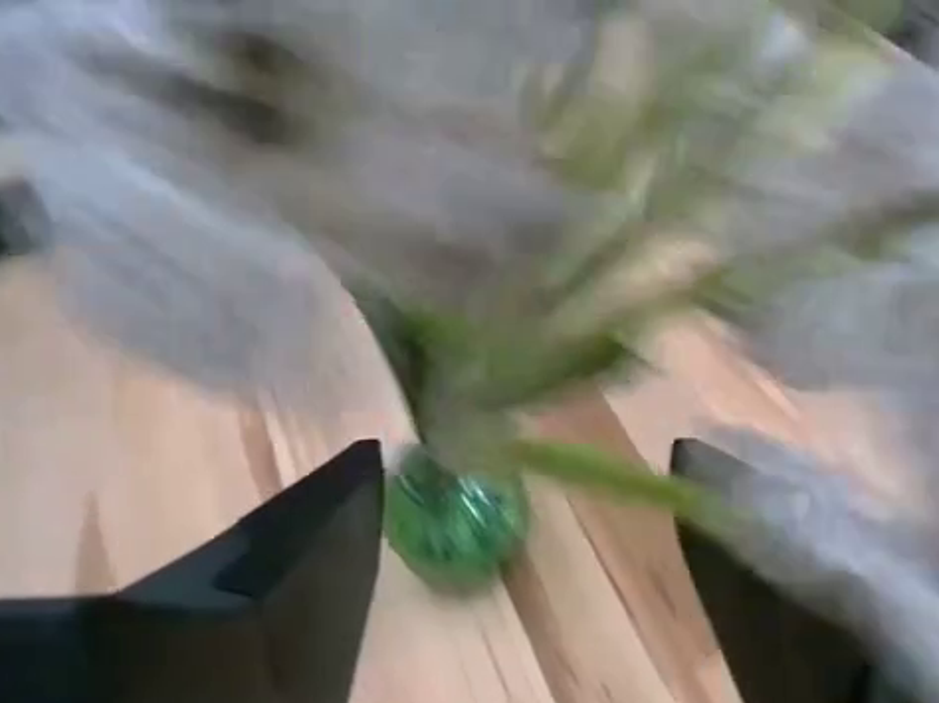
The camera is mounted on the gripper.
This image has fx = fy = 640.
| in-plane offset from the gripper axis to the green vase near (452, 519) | Left by 0.021 metres; down by 0.101 metres |
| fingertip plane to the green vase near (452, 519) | 0.131 metres |
